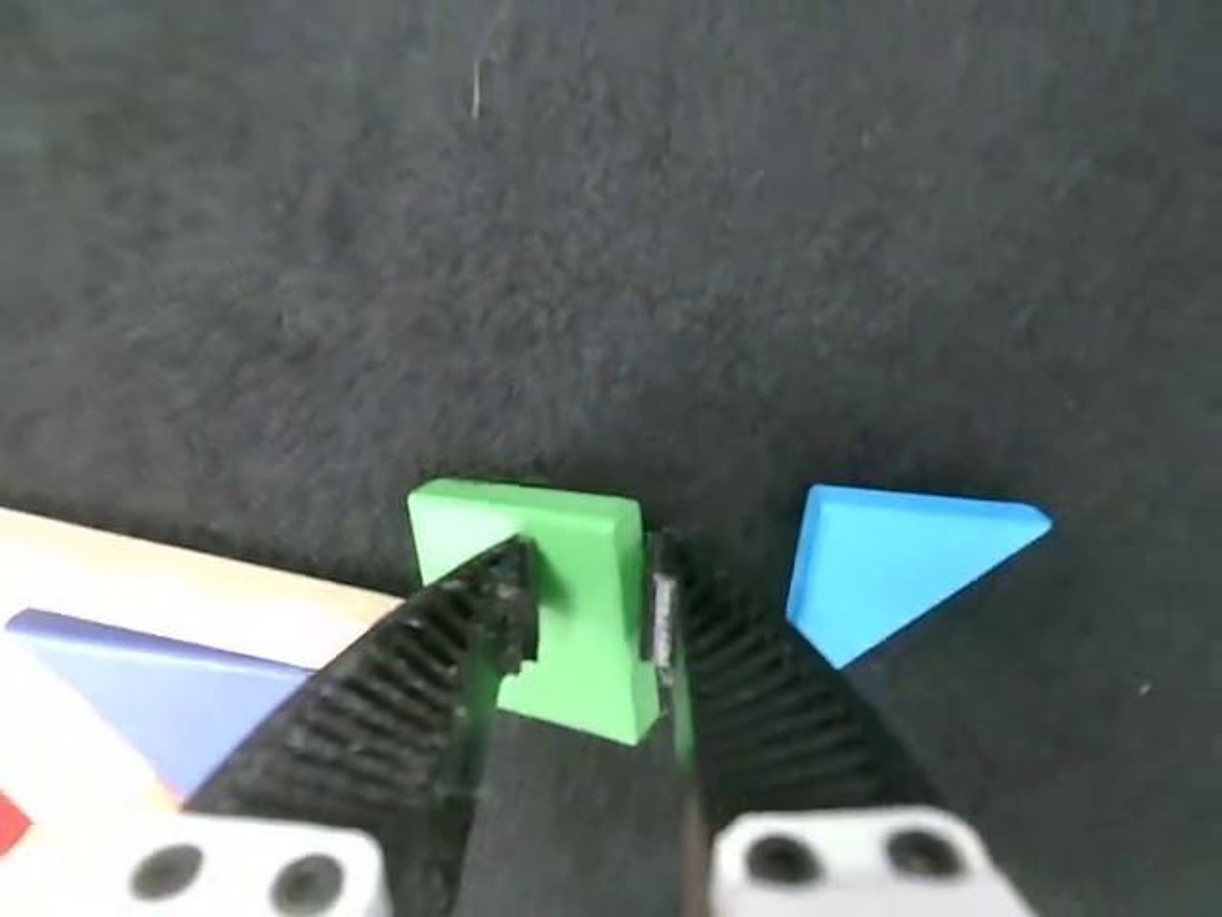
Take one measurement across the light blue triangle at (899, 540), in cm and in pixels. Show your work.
Real span ≈ 2.1 cm
Opposite edges: (865, 489), (941, 602)
Span in the image = √((941 - 865)² + (602 - 489)²) = 136 px
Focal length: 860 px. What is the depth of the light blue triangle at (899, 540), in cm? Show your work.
Depth = focal length × real span / span in the image = 860 × 2.1 / 136 = 13.3 cm
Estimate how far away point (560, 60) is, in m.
0.11
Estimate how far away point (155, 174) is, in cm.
11.6
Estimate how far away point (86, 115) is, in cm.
11.4
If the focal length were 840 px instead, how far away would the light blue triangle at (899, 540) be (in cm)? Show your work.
Depth = focal length × real span / span in the image = 840 × 2.1 / 136 = 13.0 cm
